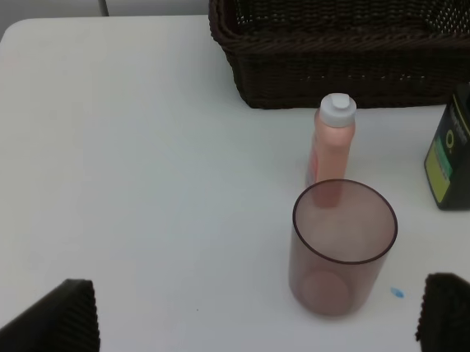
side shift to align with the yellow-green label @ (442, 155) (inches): 6.8 right
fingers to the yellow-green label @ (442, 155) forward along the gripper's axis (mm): 312
